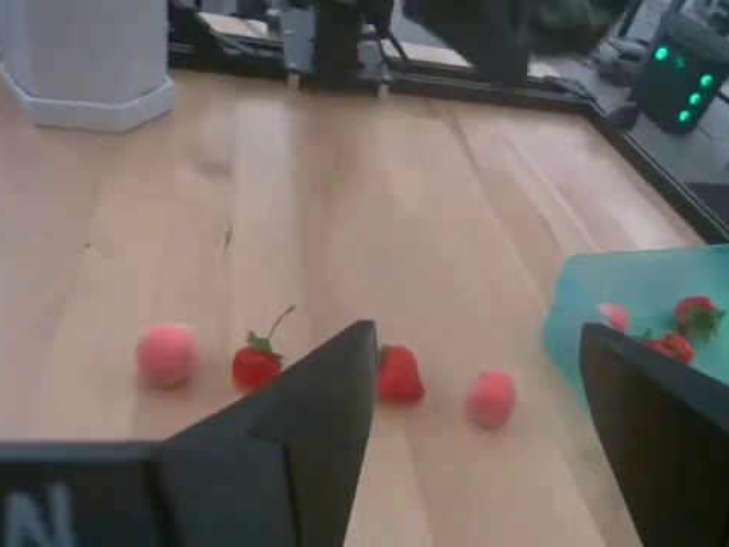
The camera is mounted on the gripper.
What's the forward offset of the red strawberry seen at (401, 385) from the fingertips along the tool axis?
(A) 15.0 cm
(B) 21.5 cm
A
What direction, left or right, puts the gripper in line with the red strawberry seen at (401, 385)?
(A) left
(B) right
A
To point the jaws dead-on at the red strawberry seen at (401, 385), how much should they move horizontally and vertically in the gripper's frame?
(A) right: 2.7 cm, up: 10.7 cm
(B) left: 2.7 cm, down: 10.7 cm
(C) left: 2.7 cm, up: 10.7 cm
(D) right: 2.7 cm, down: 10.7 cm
B
